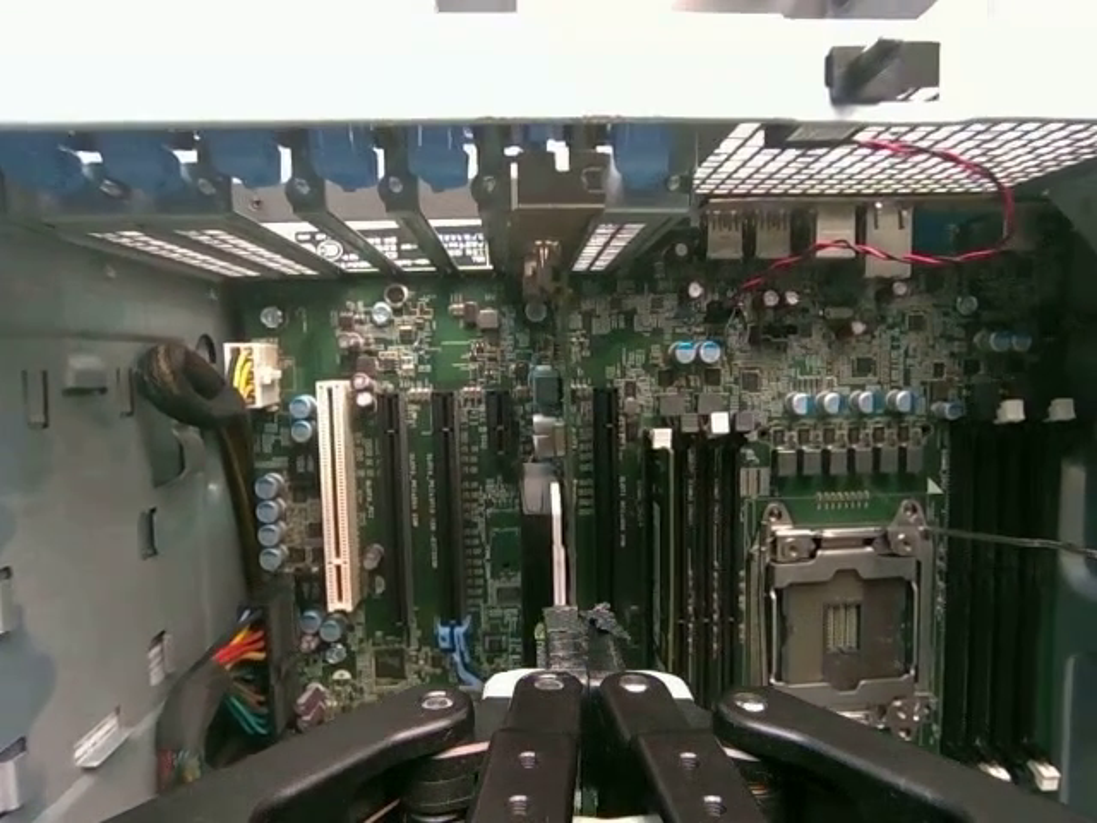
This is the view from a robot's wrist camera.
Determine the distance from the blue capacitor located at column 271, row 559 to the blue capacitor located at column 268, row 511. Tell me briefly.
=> 1.8 centimeters
